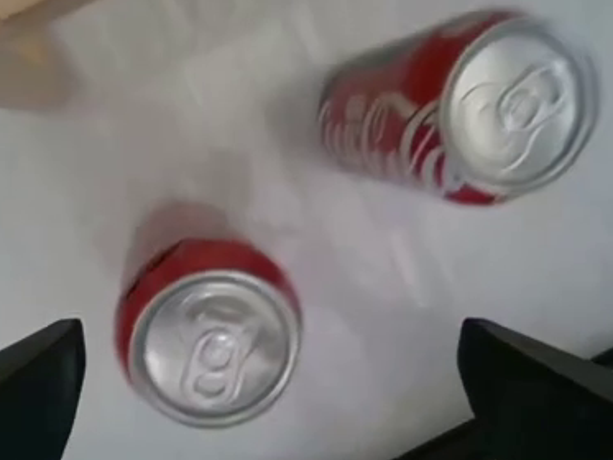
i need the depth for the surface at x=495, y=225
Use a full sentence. From the lens, the surface at x=495, y=225 is about 322 mm away.
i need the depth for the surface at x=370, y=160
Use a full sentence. From the lens, the surface at x=370, y=160 is about 223 mm away.
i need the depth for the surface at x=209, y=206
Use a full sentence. From the lens, the surface at x=209, y=206 is about 276 mm away.
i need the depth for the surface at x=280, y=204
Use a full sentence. From the lens, the surface at x=280, y=204 is about 286 mm away.
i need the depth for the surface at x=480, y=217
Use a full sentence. From the lens, the surface at x=480, y=217 is about 318 mm away.
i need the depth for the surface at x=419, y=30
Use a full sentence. From the lens, the surface at x=419, y=30 is about 291 mm away.
